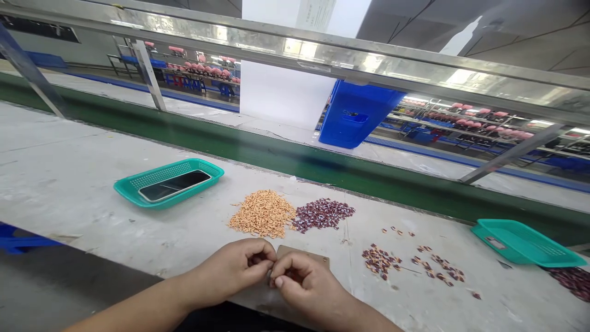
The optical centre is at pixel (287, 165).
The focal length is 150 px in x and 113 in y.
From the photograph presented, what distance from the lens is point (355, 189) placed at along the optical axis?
0.58 metres

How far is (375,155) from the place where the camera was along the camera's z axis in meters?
0.97

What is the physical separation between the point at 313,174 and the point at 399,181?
0.46m

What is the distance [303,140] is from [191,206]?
76.1 cm

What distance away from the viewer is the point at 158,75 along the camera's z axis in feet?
14.09

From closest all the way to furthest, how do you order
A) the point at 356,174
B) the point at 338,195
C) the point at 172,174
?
the point at 172,174, the point at 338,195, the point at 356,174

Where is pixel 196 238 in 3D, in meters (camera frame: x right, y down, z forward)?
(-0.195, 0.207, 0.315)

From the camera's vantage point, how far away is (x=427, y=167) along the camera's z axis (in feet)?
3.29

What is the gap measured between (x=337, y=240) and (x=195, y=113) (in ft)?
4.17

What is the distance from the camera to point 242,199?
429 mm

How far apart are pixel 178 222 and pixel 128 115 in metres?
0.88

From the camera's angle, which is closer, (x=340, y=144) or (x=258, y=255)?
(x=258, y=255)

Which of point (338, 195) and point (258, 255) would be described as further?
point (338, 195)

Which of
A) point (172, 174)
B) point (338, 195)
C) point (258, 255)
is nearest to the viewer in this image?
point (258, 255)

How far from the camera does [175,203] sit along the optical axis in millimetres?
376

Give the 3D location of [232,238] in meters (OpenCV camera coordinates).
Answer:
(-0.122, 0.214, 0.328)

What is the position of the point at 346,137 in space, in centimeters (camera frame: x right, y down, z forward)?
(37.8, -24.2, 93.8)

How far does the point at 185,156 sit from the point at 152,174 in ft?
0.58

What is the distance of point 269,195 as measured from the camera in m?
0.44

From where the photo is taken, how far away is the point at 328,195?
514 millimetres

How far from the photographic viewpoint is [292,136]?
3.270 ft

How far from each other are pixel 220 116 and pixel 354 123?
940mm
